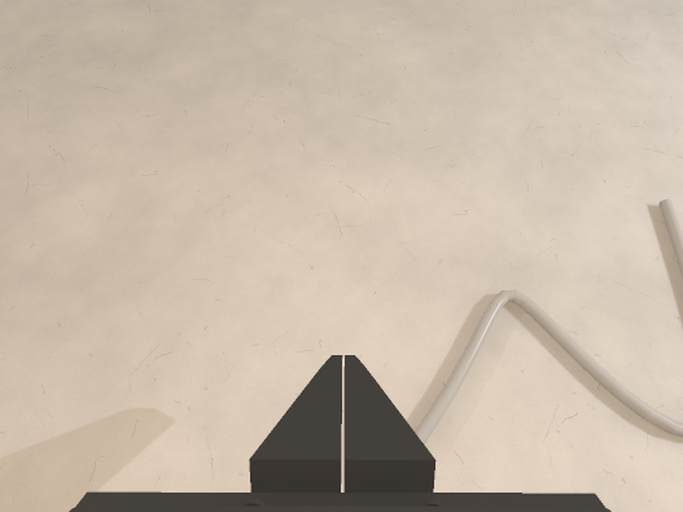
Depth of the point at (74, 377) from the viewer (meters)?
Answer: Depth: 0.207 m.
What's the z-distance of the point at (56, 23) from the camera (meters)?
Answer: Depth: 0.365 m.
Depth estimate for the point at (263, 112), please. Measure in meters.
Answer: Looks like 0.308 m.
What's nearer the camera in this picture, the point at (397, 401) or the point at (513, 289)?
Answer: That would be the point at (397, 401).
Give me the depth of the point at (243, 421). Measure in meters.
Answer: Approximately 0.195 m.
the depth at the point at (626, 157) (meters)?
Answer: 0.284 m from the camera.
